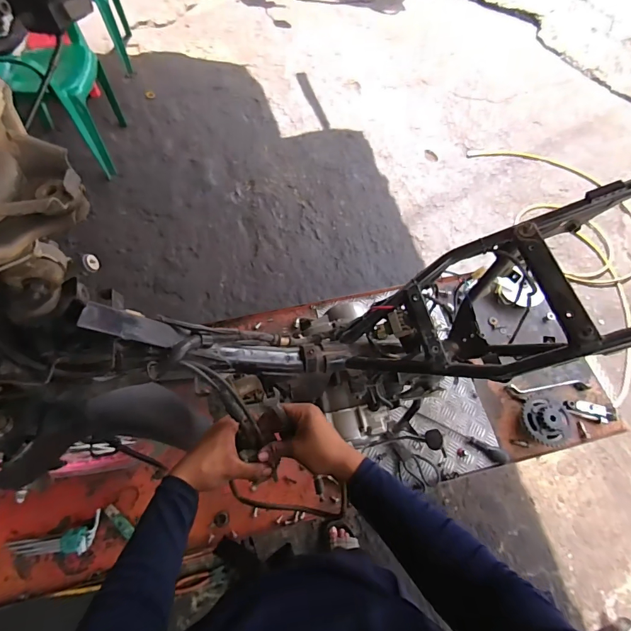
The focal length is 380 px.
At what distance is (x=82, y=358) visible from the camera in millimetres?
442

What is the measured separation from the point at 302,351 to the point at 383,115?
2142mm

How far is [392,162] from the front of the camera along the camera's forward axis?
2150 mm

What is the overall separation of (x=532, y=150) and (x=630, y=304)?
1060 mm

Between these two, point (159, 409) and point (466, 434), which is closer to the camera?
point (159, 409)

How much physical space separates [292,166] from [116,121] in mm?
1063

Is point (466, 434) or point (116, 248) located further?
point (116, 248)

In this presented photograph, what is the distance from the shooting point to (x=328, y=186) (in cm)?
204.4

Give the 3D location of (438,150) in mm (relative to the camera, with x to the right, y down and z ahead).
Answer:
(731, -982, 2243)

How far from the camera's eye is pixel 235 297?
5.677 feet

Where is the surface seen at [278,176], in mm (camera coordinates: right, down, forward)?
(-204, -757, 2054)

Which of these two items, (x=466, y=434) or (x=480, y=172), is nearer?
(x=466, y=434)

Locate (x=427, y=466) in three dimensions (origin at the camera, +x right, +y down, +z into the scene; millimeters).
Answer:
(298, 400, 1025)

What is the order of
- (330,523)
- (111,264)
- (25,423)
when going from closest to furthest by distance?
(25,423), (330,523), (111,264)

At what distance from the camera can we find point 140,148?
6.850 ft

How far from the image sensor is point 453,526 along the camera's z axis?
45.8 cm

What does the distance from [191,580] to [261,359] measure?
108.7 cm

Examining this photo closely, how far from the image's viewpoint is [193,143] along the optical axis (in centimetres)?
211.8

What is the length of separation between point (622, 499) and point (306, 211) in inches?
70.48

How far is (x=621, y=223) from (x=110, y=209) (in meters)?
2.654

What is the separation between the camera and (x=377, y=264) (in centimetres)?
185.0

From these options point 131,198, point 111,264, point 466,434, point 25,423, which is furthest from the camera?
point 131,198

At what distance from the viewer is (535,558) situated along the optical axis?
137.5 centimetres
